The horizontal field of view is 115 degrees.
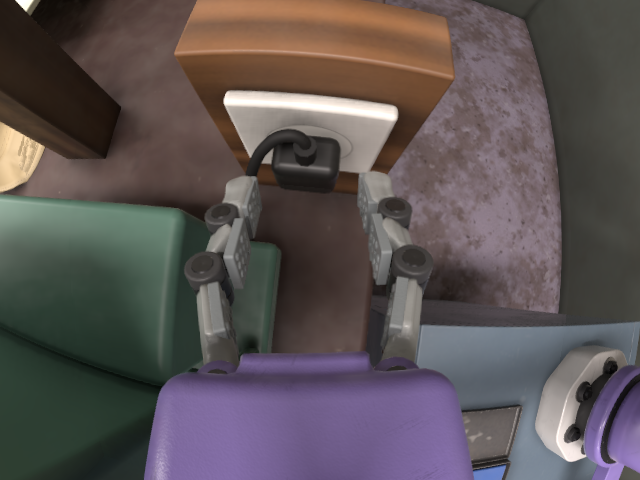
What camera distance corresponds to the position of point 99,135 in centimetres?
28.5

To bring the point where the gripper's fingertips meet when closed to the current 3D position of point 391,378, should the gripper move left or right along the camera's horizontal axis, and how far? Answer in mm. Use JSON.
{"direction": "right", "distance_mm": 18}

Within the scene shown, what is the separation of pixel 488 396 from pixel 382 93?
1.066 ft

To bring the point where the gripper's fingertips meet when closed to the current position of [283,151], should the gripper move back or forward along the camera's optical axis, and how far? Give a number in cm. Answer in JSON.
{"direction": "forward", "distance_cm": 2.8}

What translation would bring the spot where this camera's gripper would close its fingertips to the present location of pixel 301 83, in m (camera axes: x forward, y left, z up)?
(0.002, 0.004, 0.057)

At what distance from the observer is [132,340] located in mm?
124

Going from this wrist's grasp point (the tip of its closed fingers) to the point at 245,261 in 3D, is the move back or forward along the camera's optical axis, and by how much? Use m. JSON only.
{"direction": "back", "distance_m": 0.019}

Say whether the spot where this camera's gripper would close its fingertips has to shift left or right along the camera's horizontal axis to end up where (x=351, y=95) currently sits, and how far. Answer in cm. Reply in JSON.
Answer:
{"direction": "right", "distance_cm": 1.9}

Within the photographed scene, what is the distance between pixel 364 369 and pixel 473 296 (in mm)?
1108

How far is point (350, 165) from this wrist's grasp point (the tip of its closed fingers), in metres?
0.087

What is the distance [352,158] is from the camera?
193 mm

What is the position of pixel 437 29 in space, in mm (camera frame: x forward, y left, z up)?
(114, -53, 94)

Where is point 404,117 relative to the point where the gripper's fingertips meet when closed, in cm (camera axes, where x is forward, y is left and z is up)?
(2.1, -4.8, 4.9)

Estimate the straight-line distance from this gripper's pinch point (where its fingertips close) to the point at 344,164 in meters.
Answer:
0.086

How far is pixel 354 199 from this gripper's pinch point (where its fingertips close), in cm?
18.5

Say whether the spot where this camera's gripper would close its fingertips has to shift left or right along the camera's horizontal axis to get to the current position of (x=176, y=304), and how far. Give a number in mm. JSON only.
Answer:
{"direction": "left", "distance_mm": 60}

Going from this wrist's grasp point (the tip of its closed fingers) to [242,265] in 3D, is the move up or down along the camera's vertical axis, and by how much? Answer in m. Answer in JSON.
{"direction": "down", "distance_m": 0.022}

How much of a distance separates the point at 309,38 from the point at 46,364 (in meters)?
0.194

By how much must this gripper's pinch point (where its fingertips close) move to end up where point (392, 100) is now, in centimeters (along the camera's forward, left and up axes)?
(0.7, -3.8, 5.2)

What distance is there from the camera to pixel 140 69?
323 millimetres
